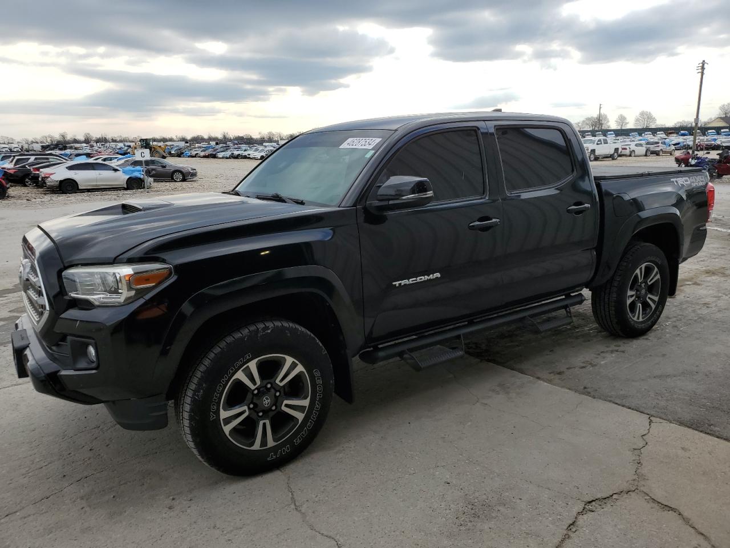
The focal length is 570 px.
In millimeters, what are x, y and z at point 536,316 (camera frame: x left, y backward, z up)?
(-1355, -4500, -335)

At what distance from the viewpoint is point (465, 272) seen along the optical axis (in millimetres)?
3803

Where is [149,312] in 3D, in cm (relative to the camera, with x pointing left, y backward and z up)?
(100, -264, -18)

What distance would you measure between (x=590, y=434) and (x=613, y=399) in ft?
2.00

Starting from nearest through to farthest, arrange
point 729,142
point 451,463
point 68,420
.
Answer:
point 451,463, point 68,420, point 729,142

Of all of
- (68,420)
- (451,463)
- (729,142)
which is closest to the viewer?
(451,463)

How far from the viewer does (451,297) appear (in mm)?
3760

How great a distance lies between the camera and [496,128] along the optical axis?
410 cm

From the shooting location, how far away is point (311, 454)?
3336 mm

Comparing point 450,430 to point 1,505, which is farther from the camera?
point 450,430

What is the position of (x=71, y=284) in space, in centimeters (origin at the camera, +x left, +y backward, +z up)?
(140, -272, -5)

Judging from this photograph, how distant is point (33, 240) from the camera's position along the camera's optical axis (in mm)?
3209

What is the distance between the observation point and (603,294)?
16.2 ft

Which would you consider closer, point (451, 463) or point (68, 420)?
point (451, 463)

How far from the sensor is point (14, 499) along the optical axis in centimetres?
294

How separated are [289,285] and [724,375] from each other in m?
3.44

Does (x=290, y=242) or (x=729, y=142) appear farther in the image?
(x=729, y=142)

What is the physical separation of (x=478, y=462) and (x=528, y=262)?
1603 mm

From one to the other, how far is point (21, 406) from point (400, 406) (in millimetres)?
2646

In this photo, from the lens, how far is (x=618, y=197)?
476cm

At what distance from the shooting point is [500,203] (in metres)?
3.97

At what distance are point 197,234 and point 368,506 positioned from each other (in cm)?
159

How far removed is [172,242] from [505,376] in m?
2.77
